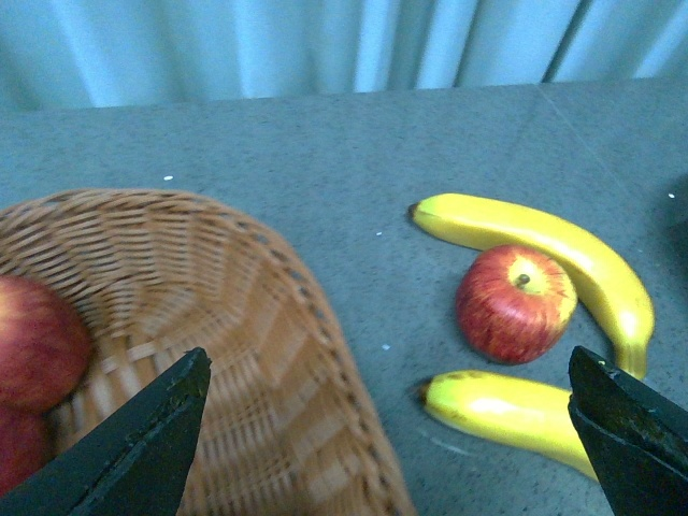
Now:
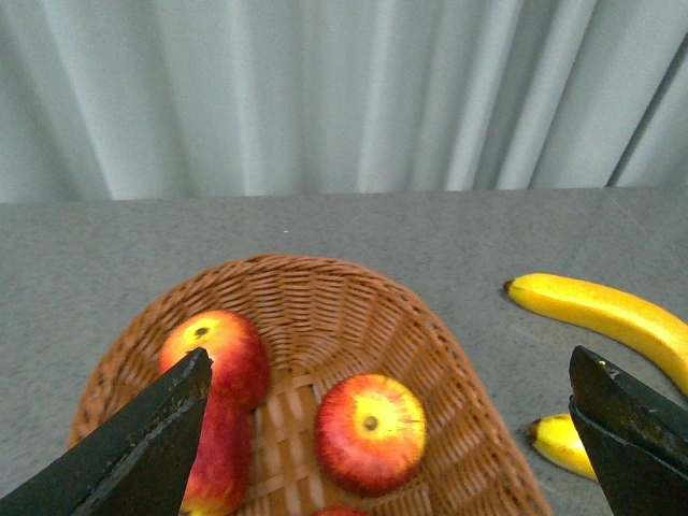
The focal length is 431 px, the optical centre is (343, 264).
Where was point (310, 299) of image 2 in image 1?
[150, 245]
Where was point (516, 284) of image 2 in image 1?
[422, 208]
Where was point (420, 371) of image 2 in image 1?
[283, 333]
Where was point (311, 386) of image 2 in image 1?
[152, 357]
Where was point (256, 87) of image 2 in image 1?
out of view
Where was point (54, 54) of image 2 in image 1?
out of view
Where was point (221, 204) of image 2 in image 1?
[64, 120]
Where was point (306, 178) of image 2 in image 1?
[179, 82]
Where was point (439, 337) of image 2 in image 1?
[302, 290]
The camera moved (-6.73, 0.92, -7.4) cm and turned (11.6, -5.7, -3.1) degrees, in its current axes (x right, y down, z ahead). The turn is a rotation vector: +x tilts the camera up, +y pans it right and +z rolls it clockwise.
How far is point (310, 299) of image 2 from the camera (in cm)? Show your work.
In image 1: (150, 245)
Lens distortion: small
Corrected for the turn = (150, 245) rotated by (-11.6, 5.7, 3.1) degrees = (197, 323)
Shift in x = 197 - 310 = -113 px
Pixels from centre = 197 - 343 = -146 px
Depth = (focal length · move right - pixels from centre · move ahead) / shift = (431 · (-6.73) - (-146) · (-7.4)) / (-113) = (-2900.63 - 1080.4) / (-113) = -3981.03 / (-113) = 35.2 cm
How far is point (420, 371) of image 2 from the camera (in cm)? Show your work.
In image 1: (283, 333)
Lens distortion: small
Corrected for the turn = (283, 333) rotated by (-11.6, 5.7, 3.1) degrees = (318, 423)
Shift in x = 318 - 420 = -102 px
Pixels from centre = 318 - 343 = -25 px
Depth = (focal length · move right - pixels from centre · move ahead) / shift = (431 · (-6.73) - (-25) · (-7.4)) / (-102) = (-2900.63 - 185) / (-102) = -3085.63 / (-102) = 30.3 cm
